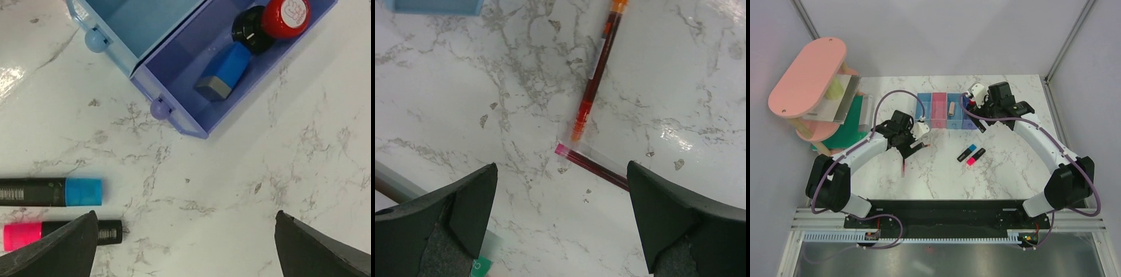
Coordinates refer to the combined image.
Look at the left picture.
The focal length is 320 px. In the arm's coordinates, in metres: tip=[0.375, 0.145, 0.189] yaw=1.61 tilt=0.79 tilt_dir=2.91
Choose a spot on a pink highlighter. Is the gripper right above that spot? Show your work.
Pink highlighter: at (22, 234)
Spot straight below the gripper: (142, 179)
Offset right in the picture ≈ -0.111 m
Offset up in the picture ≈ -0.045 m
Picture right, in the arm's axes = (cos(yaw), sin(yaw)) = (cos(1.61), sin(1.61)) = (-0.039, 0.999)
Picture up, in the arm's axes = (-sin(yaw), cos(yaw)) = (-0.999, -0.039)
Move = offset right · picture right + offset up · picture up = -0.111 · (-0.039, 0.999) + (-0.045) · (-0.999, -0.039) = (0.049, -0.109) m
Target = tip + move = (0.375, 0.145) + (0.049, -0.109) = (0.424, 0.036) m
Distance to move = √(0.049² + (-0.109)²) = 0.120 m
Lined up (within 0.02 m)? 0.120 ≥ 0.02, so no
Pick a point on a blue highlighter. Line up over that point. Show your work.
Blue highlighter: at (38, 192)
Spot straight below the gripper: (142, 179)
Offset right in the picture ≈ -0.094 m
Offset up in the picture ≈ -0.006 m
Picture right, in the arm's axes = (cos(yaw), sin(yaw)) = (cos(1.61), sin(1.61)) = (-0.039, 0.999)
Picture up, in the arm's axes = (-sin(yaw), cos(yaw)) = (-0.999, -0.039)
Move = offset right · picture right + offset up · picture up = -0.094 · (-0.039, 0.999) + (-0.006) · (-0.999, -0.039) = (0.010, -0.094) m
Target = tip + move = (0.375, 0.145) + (0.010, -0.094) = (0.385, 0.051) m
Distance to move = √(0.010² + (-0.094)²) = 0.095 m
Lined up before the move (within 0.02 m)? 0.095 ≥ 0.02, so no
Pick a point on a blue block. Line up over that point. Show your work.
Blue block: at (222, 70)
Spot straight below the gripper: (142, 179)
Offset right in the picture ≈ 0.066 m
Offset up in the picture ≈ 0.097 m
Picture right, in the arm's axes = (cos(yaw), sin(yaw)) = (cos(1.61), sin(1.61)) = (-0.039, 0.999)
Picture up, in the arm's axes = (-sin(yaw), cos(yaw)) = (-0.999, -0.039)
Move = offset right · picture right + offset up · picture up = 0.066 · (-0.039, 0.999) + 0.097 · (-0.999, -0.039) = (-0.099, 0.062) m
Target = tip + move = (0.375, 0.145) + (-0.099, 0.062) = (0.276, 0.207) m
Distance to move = √((-0.099)² + 0.062²) = 0.117 m
Lined up before the move (within 0.02 m)? 0.117 ≥ 0.02, so no
